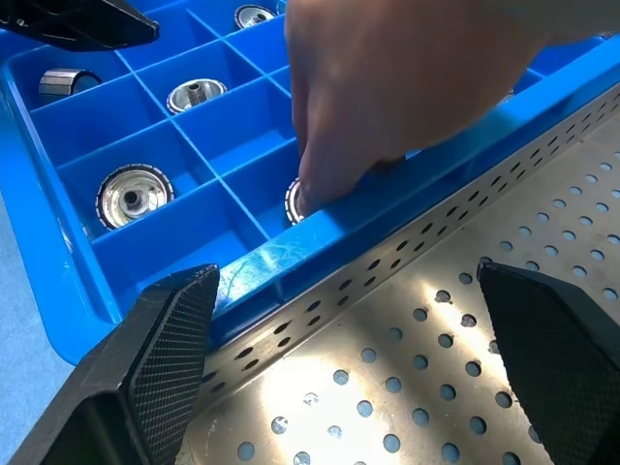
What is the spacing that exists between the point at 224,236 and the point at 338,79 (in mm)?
119

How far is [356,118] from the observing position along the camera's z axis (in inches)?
3.87

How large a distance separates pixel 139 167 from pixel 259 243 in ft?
0.226

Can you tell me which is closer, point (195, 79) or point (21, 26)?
point (21, 26)

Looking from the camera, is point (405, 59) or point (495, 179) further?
point (495, 179)

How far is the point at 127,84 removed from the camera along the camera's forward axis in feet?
0.732

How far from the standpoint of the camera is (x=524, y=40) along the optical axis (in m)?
0.071

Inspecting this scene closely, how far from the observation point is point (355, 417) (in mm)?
154

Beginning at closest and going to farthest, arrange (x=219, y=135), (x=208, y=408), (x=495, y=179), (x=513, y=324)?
1. (x=513, y=324)
2. (x=208, y=408)
3. (x=495, y=179)
4. (x=219, y=135)

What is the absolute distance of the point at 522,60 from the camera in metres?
0.078

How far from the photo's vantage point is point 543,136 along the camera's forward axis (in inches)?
7.23

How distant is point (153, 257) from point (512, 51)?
0.157 m

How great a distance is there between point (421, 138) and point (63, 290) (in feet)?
0.373

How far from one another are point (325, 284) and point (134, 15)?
0.378 feet

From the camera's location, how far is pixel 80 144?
22.6cm

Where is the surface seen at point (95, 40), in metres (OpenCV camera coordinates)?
(-0.073, -0.067, 0.135)

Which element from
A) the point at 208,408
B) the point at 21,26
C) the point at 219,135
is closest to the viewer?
the point at 21,26

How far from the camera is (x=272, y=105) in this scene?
0.737 feet

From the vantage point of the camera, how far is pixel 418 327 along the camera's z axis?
17.4 centimetres

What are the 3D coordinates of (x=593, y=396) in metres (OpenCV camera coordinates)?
(0.048, 0.028, 0.062)

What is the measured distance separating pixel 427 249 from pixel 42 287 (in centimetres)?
16.5

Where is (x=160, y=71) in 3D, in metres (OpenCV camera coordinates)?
(-0.086, -0.095, 0.230)

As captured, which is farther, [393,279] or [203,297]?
[393,279]
